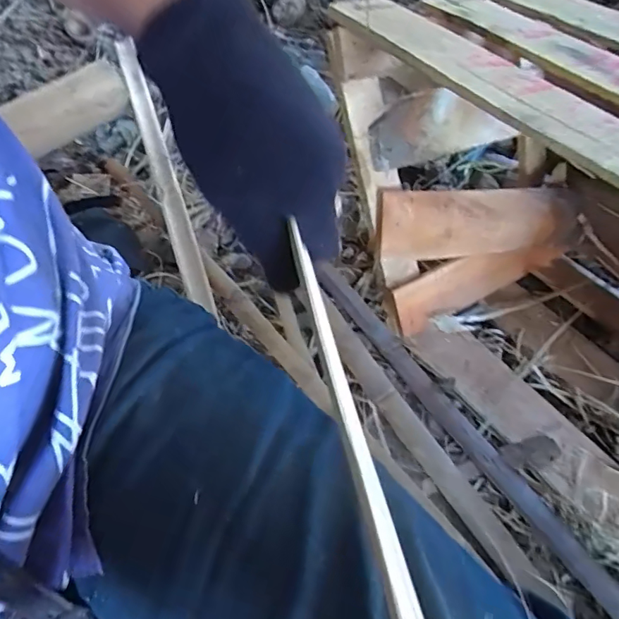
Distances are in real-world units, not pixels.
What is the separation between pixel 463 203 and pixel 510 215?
0.256 ft

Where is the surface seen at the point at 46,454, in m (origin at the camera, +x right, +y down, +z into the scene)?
(-0.132, 0.072, 0.232)

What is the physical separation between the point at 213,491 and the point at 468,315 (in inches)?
17.79

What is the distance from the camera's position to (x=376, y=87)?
49.7cm

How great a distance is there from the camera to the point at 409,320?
582 mm

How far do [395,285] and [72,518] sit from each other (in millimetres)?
412

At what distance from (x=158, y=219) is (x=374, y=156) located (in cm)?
34.6

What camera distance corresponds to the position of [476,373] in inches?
22.65

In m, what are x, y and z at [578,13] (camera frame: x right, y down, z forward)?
(0.297, -0.326, 0.511)

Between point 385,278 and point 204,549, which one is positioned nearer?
point 204,549

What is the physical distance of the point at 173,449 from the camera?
25.1 cm

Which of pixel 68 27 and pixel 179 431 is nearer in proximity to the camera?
pixel 179 431

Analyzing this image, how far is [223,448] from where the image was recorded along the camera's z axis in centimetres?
24.5

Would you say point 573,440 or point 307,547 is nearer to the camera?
point 307,547

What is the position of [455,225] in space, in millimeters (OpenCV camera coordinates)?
(176, -102, 562)

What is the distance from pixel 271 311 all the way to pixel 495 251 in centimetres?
30.8

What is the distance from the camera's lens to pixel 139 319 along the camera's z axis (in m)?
0.319

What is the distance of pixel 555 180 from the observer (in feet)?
2.163

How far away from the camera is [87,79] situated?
29.29 inches

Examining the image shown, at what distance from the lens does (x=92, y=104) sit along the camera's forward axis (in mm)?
757

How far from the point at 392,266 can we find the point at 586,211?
291 mm

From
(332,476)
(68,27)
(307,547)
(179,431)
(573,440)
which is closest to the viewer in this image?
(307,547)

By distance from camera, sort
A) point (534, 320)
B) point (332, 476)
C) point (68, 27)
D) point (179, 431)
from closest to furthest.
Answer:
point (332, 476)
point (179, 431)
point (534, 320)
point (68, 27)
